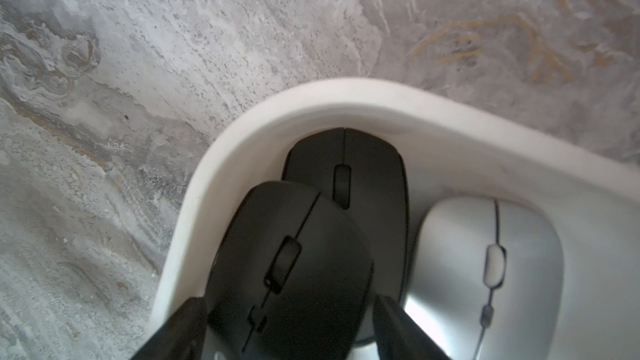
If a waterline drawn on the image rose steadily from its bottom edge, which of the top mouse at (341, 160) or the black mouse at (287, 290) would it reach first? The black mouse.
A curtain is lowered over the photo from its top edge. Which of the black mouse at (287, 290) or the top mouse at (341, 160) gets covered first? The top mouse.
